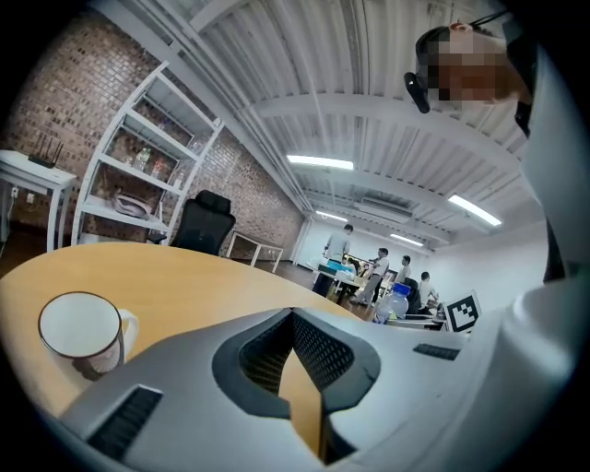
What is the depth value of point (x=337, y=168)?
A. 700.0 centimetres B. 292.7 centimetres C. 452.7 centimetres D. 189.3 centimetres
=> B. 292.7 centimetres
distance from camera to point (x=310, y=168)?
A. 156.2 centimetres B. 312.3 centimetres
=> B. 312.3 centimetres
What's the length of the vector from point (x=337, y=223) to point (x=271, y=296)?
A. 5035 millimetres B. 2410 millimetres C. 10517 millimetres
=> A. 5035 millimetres
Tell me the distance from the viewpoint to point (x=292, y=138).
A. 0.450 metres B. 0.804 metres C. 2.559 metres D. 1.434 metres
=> C. 2.559 metres
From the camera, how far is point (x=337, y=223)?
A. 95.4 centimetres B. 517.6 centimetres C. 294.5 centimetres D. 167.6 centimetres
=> B. 517.6 centimetres
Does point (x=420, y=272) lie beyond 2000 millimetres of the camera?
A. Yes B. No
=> A. Yes
